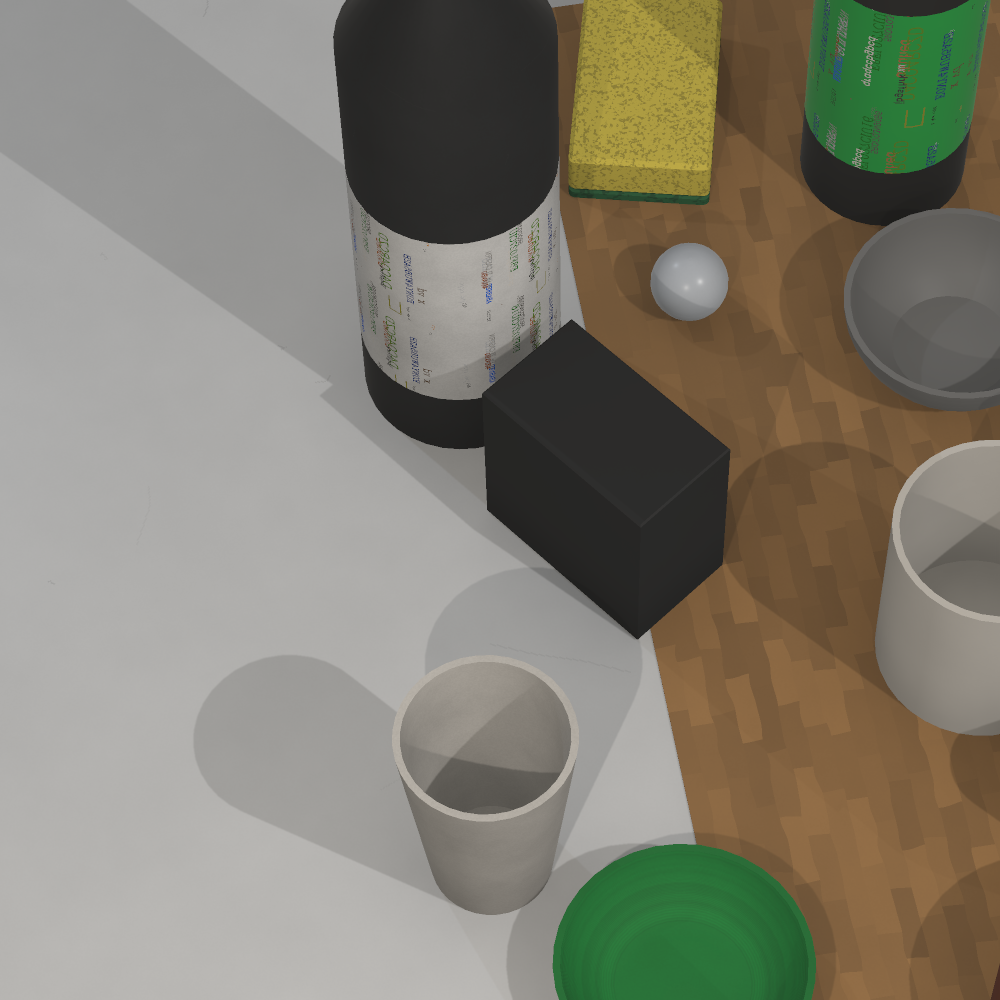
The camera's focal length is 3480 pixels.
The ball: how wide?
3 cm
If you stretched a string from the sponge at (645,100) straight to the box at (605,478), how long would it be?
25 cm
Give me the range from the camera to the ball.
154 cm
